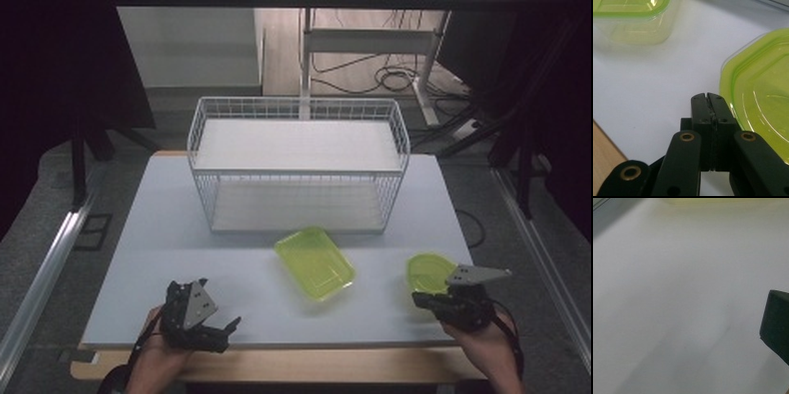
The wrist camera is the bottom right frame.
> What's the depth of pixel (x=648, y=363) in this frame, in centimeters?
13.4 centimeters.
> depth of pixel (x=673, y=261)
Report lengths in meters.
0.181 meters.
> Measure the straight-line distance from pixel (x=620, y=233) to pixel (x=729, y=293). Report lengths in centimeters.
12.6 centimeters.
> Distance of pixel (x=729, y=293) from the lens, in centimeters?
16.1 centimeters.
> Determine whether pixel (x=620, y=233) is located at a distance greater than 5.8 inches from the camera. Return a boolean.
True
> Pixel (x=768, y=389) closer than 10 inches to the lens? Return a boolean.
True
